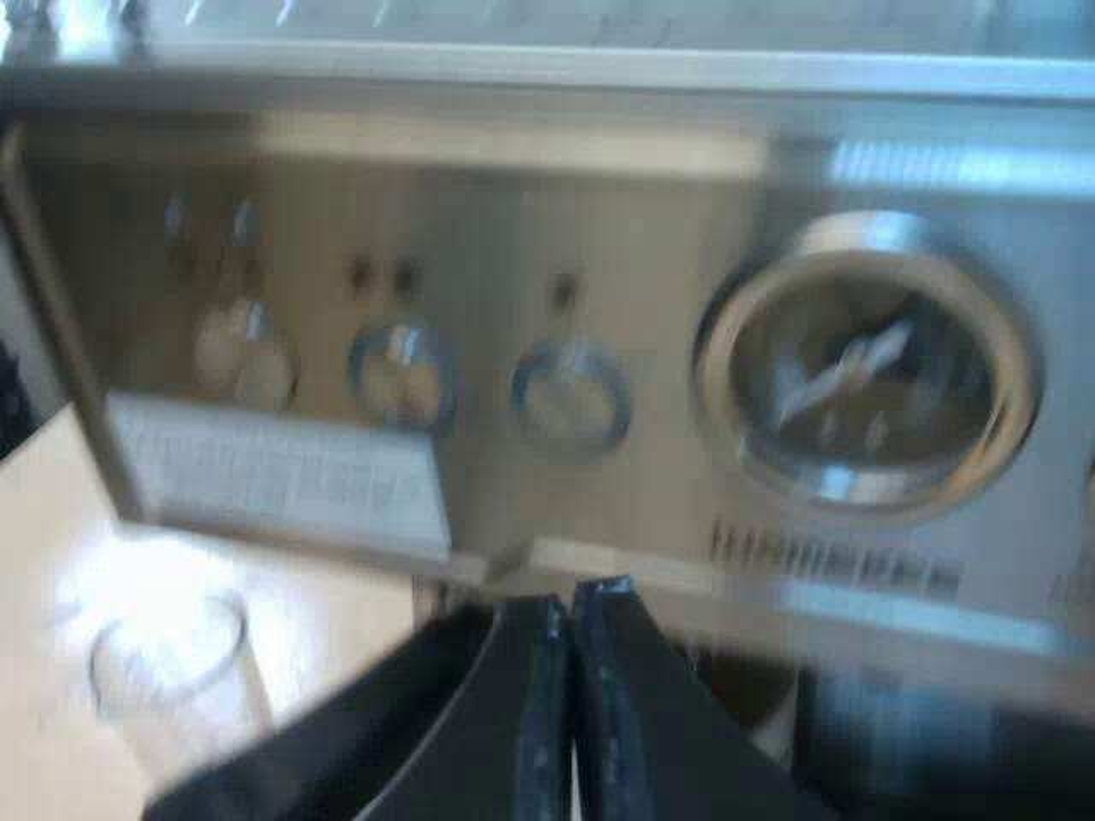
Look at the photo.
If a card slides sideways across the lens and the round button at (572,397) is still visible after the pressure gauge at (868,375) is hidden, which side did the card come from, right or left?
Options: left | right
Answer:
right
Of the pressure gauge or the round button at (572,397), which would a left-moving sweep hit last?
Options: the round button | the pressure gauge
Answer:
the round button
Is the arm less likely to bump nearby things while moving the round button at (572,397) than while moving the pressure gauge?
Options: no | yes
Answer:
yes
